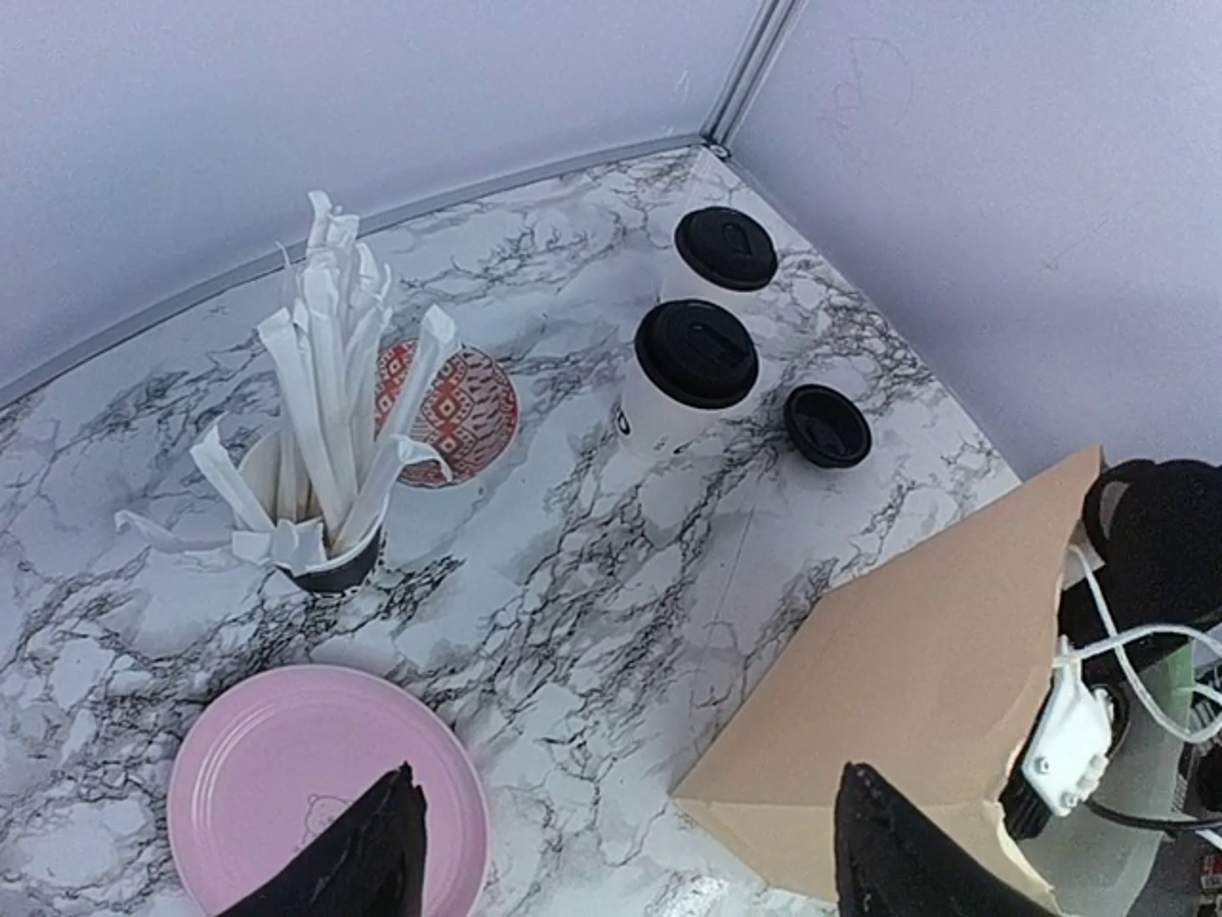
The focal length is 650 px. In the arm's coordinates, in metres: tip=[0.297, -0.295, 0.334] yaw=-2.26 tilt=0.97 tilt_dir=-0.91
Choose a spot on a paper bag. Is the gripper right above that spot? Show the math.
Paper bag: pixel (913, 673)
Where the gripper would land: (479, 798)
Error right in the image ≈ 0.185 m
Error up in the image ≈ 0.051 m
Image right, in the arm's axes = (cos(yaw), sin(yaw)) = (cos(-2.26), sin(-2.26)) = (-0.636, -0.772)
Image up, in the arm's axes = (-sin(yaw), cos(yaw)) = (0.772, -0.636)
Move = error right × image right + error up × image up = 0.185 × (-0.636, -0.772) + 0.051 × (0.772, -0.636) = (-0.078, -0.175) m
New position = tip + move = (0.297, -0.295) + (-0.078, -0.175) = (0.219, -0.470) m
Distance to move = √((-0.078)² + (-0.175)²) = 0.192 m
Lined up (within 0.02 m)? 0.192 ≥ 0.02, so no
